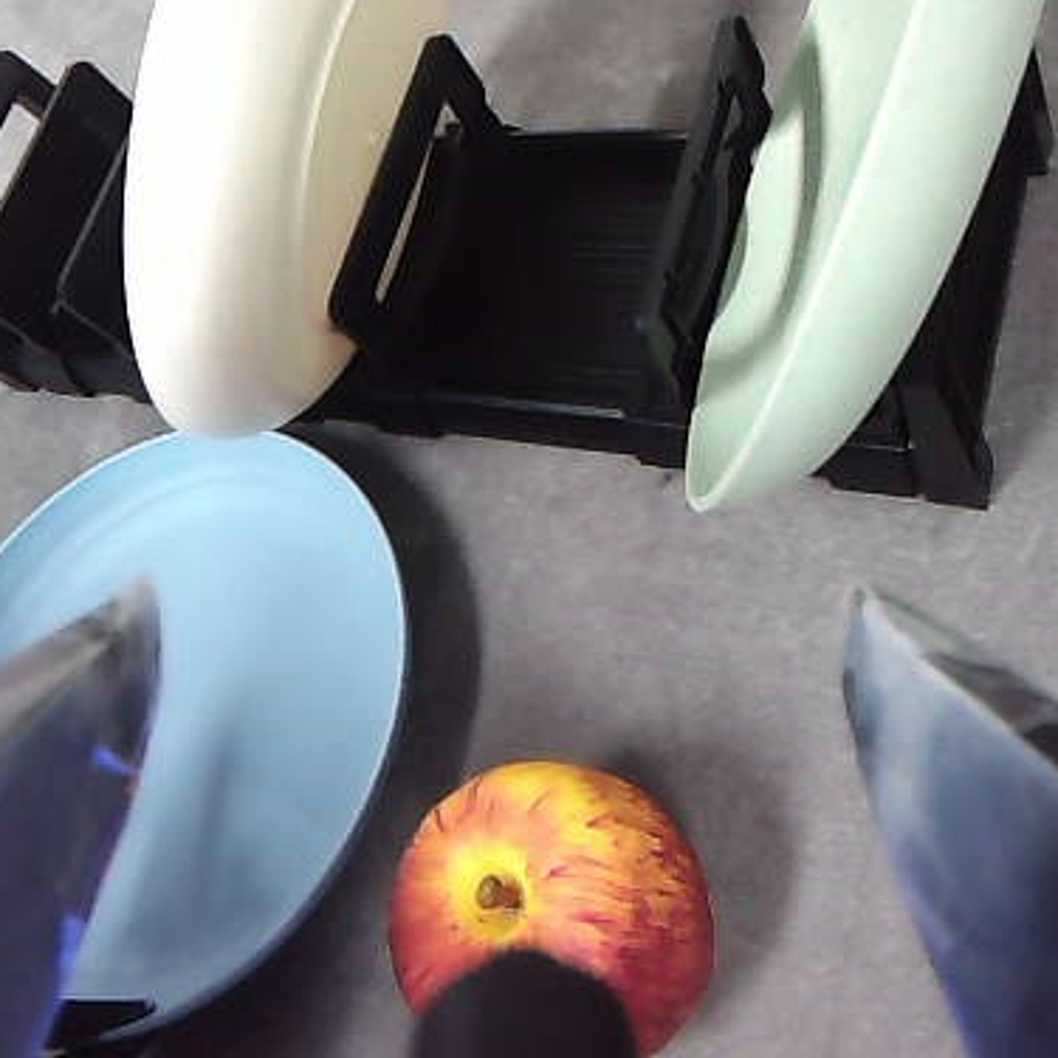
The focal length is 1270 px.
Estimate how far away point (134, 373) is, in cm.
48.6
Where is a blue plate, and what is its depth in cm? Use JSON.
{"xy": [215, 661], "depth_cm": 42.7}
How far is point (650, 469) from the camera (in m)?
0.389
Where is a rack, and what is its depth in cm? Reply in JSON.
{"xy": [554, 280], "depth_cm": 43.4}
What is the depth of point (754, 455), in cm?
24.7
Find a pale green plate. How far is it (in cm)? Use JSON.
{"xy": [907, 69], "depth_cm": 20.5}
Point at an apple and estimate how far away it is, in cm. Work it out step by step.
Pixel: (554, 890)
Edge pixels: (400, 872), (716, 931)
Span in pixels = √((716 − 400)² + (931 − 872)²) = 321 px
Actual span ≈ 7.4 cm
Depth = focal length × actual span / span in pixels = 1270 × 7.4 / 321 = 29.3 cm
